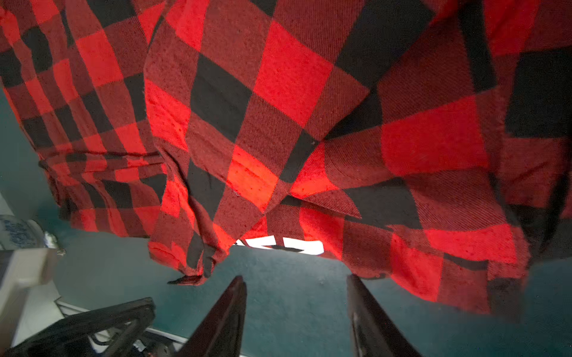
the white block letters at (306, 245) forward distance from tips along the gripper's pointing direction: 64 mm.
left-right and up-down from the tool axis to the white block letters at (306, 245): Right 17 mm, down 40 mm.
